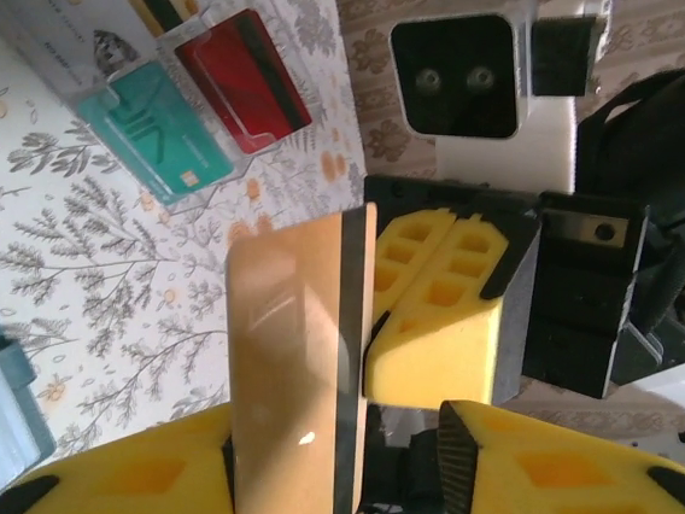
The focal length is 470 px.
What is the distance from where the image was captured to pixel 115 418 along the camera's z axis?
0.278m

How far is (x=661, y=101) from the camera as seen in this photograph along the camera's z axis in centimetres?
19.1

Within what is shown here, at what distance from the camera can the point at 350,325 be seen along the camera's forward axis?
0.102 meters

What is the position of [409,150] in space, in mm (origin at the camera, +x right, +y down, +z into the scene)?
(107, -171, 749)

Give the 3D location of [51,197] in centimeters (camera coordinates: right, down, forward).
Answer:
(-15.9, -3.3, 25.4)

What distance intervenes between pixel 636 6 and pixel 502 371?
0.678 metres

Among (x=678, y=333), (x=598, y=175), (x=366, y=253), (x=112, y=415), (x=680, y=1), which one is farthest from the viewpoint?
(x=680, y=1)

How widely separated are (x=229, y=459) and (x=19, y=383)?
20.3 cm

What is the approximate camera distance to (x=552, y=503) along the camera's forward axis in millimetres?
56

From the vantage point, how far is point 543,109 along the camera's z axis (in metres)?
0.149

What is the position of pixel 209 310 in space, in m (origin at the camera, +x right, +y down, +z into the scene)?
(-0.102, 0.041, 0.362)

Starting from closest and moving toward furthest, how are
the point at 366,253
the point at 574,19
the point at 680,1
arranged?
1. the point at 366,253
2. the point at 574,19
3. the point at 680,1

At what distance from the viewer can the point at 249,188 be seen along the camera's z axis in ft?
1.399

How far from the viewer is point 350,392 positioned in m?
0.107

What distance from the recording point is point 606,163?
0.667 feet

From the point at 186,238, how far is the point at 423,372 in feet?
0.886

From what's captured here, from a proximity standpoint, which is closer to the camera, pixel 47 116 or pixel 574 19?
pixel 574 19

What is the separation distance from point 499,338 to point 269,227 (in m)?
0.352

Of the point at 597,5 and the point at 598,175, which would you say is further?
the point at 598,175

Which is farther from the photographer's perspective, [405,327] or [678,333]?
[678,333]

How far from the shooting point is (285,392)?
80 millimetres

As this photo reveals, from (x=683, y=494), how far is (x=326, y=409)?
60 mm

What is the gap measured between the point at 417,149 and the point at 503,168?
23.41 inches
